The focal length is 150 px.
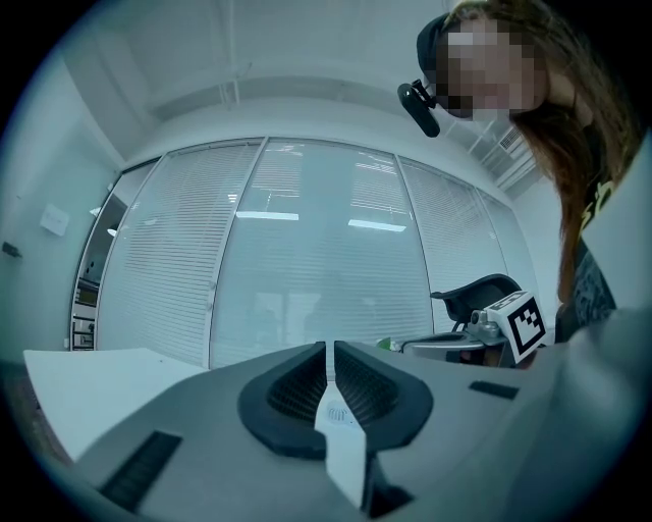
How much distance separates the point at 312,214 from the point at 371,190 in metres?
0.433

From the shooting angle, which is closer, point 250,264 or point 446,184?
point 250,264

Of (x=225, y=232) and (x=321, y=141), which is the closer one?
(x=225, y=232)

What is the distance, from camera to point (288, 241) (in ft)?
2.407

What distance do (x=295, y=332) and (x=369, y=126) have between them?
1.838 m

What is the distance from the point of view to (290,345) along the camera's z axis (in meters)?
0.587

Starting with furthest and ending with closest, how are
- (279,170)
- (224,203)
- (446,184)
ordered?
(446,184)
(279,170)
(224,203)

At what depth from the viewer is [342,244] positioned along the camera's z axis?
76.1 centimetres

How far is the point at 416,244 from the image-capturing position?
82.0 cm

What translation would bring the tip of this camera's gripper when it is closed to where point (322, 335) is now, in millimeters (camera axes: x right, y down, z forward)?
(-32, 263, 504)

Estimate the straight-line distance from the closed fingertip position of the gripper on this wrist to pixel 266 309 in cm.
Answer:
60.1

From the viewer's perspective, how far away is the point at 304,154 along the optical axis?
964 millimetres

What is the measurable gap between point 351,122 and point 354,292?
5.228 feet

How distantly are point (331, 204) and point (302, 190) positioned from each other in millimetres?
199

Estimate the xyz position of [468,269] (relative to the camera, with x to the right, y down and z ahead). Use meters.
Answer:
(0.960, 0.056, 0.838)

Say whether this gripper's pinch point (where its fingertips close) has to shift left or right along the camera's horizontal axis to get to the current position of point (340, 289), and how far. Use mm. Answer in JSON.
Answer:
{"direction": "right", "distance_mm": 49}

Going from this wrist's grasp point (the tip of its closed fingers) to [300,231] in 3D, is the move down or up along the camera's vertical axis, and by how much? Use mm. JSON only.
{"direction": "up", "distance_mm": 202}

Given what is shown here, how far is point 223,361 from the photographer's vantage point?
1.704ft

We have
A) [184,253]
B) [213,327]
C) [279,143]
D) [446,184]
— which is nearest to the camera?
[213,327]

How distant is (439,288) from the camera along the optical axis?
29.42 inches

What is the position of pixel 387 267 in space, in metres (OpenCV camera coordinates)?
(0.302, 0.031, 0.749)

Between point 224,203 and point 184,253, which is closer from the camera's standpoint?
point 184,253

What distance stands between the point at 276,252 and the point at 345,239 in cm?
34.9

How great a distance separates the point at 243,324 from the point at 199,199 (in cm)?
81.4

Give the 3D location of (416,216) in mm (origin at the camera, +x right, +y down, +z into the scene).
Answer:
(566, -289, 890)

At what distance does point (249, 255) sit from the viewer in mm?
686

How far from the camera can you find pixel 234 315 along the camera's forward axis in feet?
1.943
